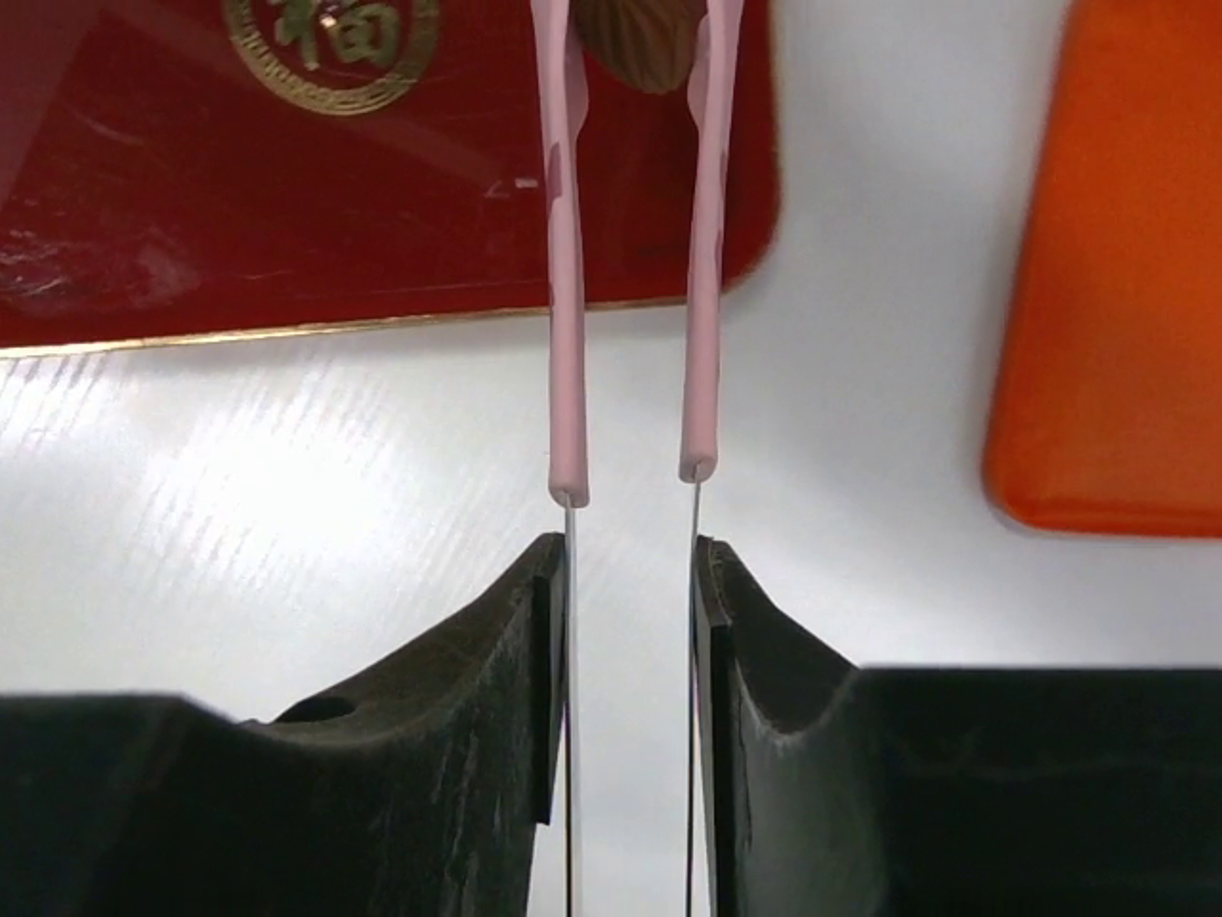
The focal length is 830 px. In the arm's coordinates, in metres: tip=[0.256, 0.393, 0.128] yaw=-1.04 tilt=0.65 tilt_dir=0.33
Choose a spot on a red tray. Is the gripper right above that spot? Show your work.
Red tray: pixel (126, 182)
Where the gripper would land: (596, 423)
Error right in the image: about -0.129 m
Error up in the image: about 0.073 m
Image right, in the arm's axes = (cos(yaw), sin(yaw)) = (cos(-1.04), sin(-1.04)) = (0.506, -0.862)
Image up, in the arm's axes = (-sin(yaw), cos(yaw)) = (0.862, 0.506)
Move = error right * image right + error up * image up = -0.129 * (0.506, -0.862) + 0.073 * (0.862, 0.506) = (-0.002, 0.148) m
New position = tip + move = (0.256, 0.393) + (-0.002, 0.148) = (0.254, 0.541) m
Length of the move = sqrt((-0.002)^2 + 0.148^2) = 0.148 m
Lined up (within 0.02 m)? 0.148 >= 0.02, so no
